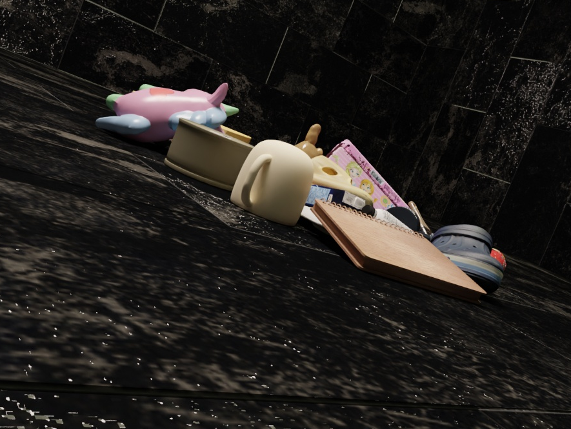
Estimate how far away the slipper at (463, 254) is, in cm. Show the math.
Edge pixels: (437, 229), (499, 286)
True size across the view ≈ 13.6 cm
Apparent size = √((499 - 437)² + (286 - 229)²) = 84 px
Focal length ≈ 590 px
Depth = focal length · true size / apparent size = 590 · 13.6 / 84 = 95.5 cm
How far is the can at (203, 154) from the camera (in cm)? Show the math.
Edge pixels: (171, 140), (241, 166)
True size across the view ≈ 11.6 cm
Apparent size = √((241 - 171)² + (166 - 140)²) = 75 px
Depth = focal length · true size / apparent size = 590 · 11.6 / 75 = 91.3 cm
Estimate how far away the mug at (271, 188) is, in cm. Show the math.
Edge pixels: (289, 143), (262, 217)
True size across the view ≈ 10.5 cm
Apparent size = √((289 - 262)² + (217 - 143)²) = 79 px
Depth = focal length · true size / apparent size = 590 · 10.5 / 79 = 78.4 cm
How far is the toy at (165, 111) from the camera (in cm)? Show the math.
Edge pixels: (99, 118), (233, 114)
True size across the view ≈ 23.4 cm
Apparent size = √((233 - 99)² + (118 - 114)²) = 134 px
Depth = focal length · true size / apparent size = 590 · 23.4 / 134 = 103.0 cm
